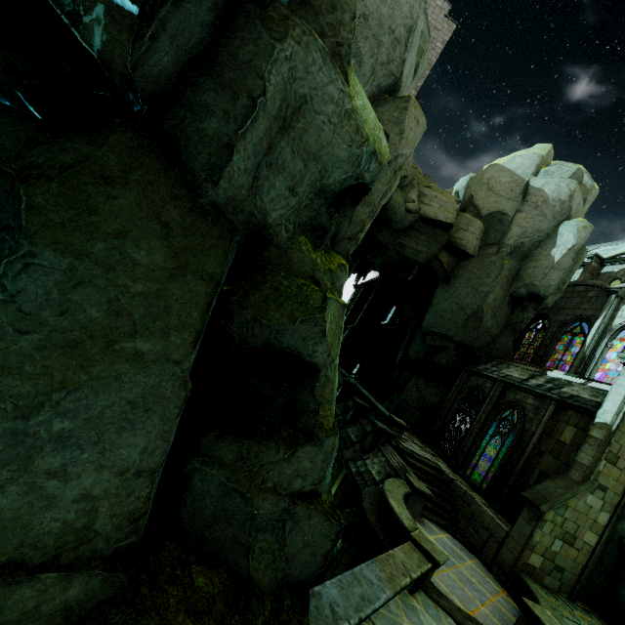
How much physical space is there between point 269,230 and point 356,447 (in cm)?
1547

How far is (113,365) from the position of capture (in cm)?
316

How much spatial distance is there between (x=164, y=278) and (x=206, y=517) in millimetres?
3097

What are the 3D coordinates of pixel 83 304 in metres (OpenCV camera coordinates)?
(-2.24, -0.08, 3.06)

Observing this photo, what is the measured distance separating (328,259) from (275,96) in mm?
3565

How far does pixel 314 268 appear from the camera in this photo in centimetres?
605

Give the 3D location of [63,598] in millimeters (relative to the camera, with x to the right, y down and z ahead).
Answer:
(-2285, 2626, 2873)

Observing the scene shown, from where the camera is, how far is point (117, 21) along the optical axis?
2.91m

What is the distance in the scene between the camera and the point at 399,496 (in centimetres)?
1115

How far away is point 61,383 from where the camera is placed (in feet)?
9.53

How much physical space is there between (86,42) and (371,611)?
8.73m

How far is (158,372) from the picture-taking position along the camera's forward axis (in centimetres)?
342

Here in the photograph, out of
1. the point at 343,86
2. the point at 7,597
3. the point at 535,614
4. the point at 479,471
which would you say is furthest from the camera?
the point at 479,471

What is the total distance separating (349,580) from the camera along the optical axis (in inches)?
233

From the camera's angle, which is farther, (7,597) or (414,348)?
(414,348)

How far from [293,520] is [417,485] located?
33.1ft

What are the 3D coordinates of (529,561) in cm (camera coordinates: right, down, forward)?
(769, 880, 1106)

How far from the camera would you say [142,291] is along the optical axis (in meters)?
3.38

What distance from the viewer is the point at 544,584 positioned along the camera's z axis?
11164 mm

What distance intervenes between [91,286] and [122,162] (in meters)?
1.44

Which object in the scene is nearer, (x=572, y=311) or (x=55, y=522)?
(x=55, y=522)

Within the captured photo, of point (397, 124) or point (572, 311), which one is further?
point (572, 311)

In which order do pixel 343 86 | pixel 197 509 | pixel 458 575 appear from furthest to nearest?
pixel 458 575, pixel 343 86, pixel 197 509
